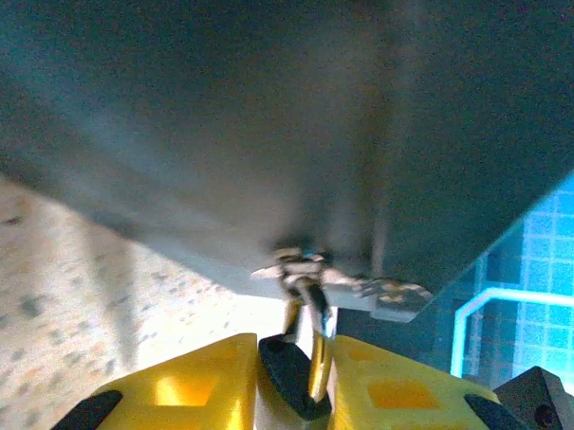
- depth separation the padlock seen at (287,375) to the spot at pixel (528,319): 20.3 in
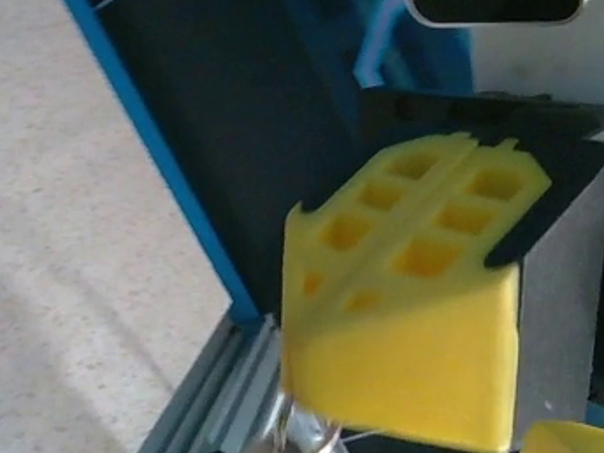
- depth separation the spot at pixel (576,320) to the spot at pixel (225,248): 23.7 in
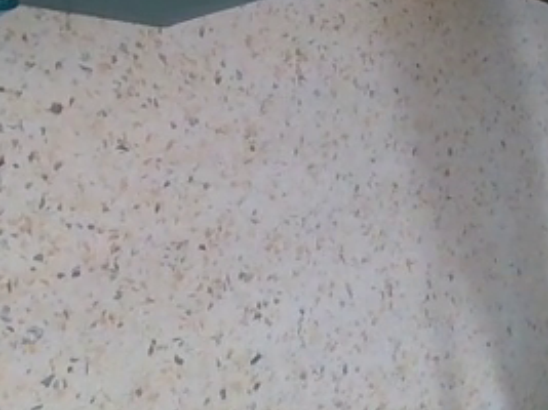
- depth separation the spot at pixel (91,316) to the spot at pixel (347,384): 3.2 in
